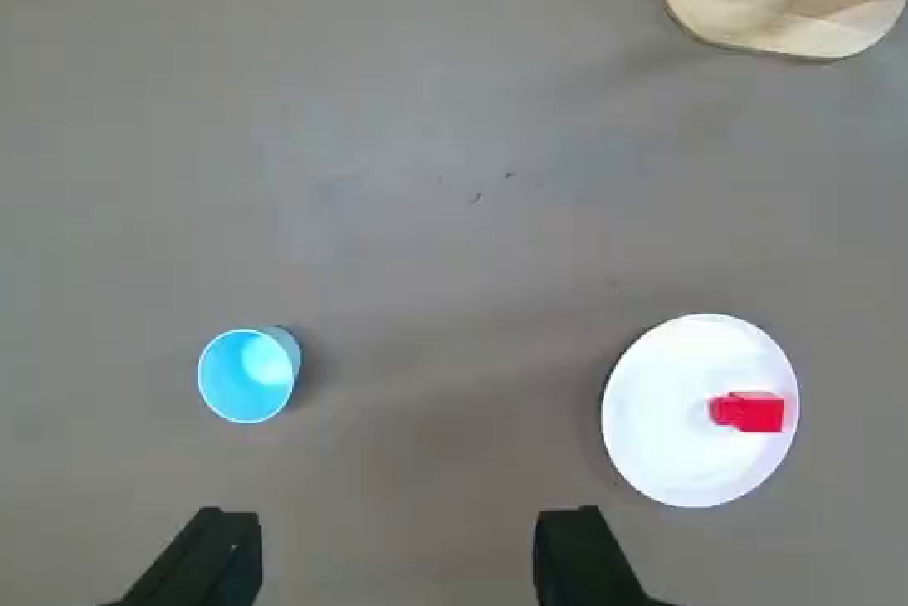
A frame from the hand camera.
Is the pink plate at 669,445 too broad to fit between fingers with a 20 inches opening?
A. Yes
B. No
Answer: B. No
In the wrist camera's frame, what's the left/right, up/down and forward/back translation from the red block at 749,410 to the pink plate at 669,445?
A. 2.5 inches to the right, 1.4 inches down, 1.0 inches forward
B. 2.5 inches to the right, 1.4 inches up, 1.0 inches forward
C. 2.5 inches to the left, 1.4 inches up, 1.0 inches forward
D. 2.5 inches to the left, 1.4 inches down, 1.0 inches forward
Answer: D. 2.5 inches to the left, 1.4 inches down, 1.0 inches forward
